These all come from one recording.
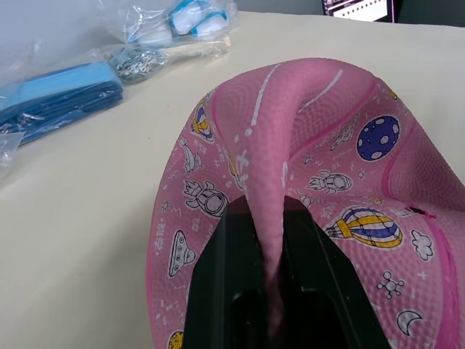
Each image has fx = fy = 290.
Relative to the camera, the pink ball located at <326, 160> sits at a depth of 129 mm.
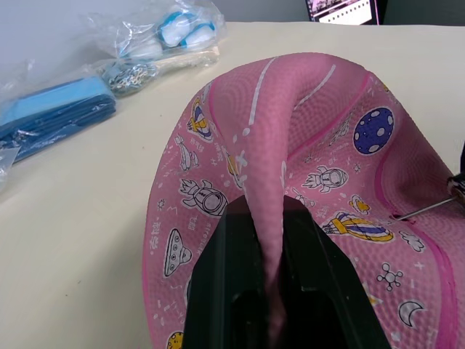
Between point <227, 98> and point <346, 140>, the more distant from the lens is point <346, 140>.
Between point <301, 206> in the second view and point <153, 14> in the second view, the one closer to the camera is point <301, 206> in the second view.
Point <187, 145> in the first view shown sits 129 mm from the camera.
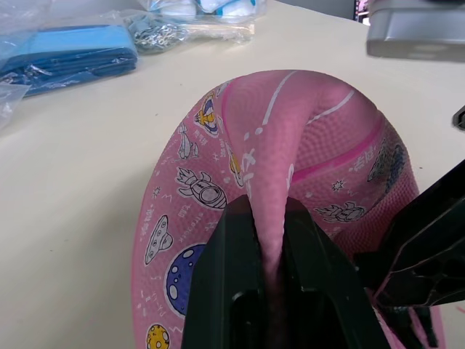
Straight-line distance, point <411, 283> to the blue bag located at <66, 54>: 442 mm.
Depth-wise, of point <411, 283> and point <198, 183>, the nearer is point <411, 283>.
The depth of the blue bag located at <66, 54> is 373 mm.
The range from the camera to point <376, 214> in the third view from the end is 104 mm.
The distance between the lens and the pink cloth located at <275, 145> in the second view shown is 67 mm.
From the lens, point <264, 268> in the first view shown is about 63 mm away.
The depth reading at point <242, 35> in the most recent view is 499 mm.
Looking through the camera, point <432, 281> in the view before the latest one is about 84 mm away.
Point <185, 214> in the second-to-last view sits 116 mm from the camera.
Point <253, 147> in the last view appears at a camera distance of 73 mm.
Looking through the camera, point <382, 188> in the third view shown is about 109 mm away.
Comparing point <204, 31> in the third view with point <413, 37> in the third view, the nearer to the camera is point <413, 37> in the third view.
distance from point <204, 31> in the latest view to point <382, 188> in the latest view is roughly 465 mm
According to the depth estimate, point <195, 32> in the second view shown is 562 mm from the camera.
